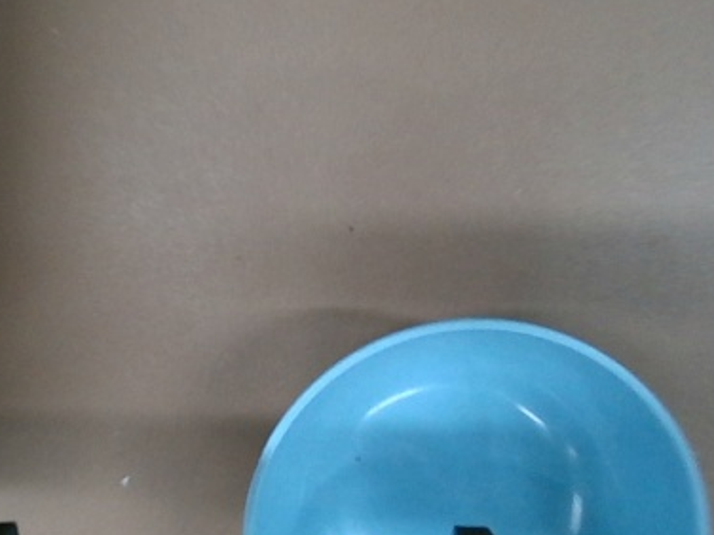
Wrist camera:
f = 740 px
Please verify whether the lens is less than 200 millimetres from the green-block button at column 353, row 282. Green-block button not found
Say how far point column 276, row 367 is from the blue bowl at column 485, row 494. 87 millimetres
